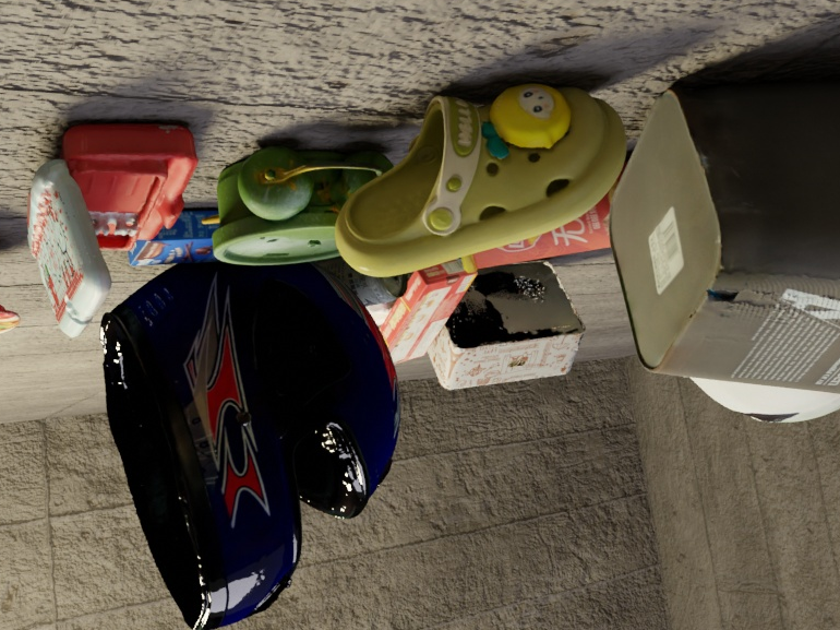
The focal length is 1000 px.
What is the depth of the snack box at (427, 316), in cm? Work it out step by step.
Edge pixels: (465, 256), (396, 363)
Real size ≈ 14.0 cm
Apparent size = √((465 - 396)² + (363 - 256)²) = 127 px
Distance from the camera = focal length · real size / apparent size = 1000 · 14.0 / 127 = 110.2 cm
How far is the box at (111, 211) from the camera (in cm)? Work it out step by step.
Edge pixels: (189, 129), (47, 297)
Real size ≈ 13.9 cm
Apparent size = √((189 - 47)² + (297 - 129)²) = 220 px
Distance from the camera = focal length · real size / apparent size = 1000 · 13.9 / 220 = 63.2 cm
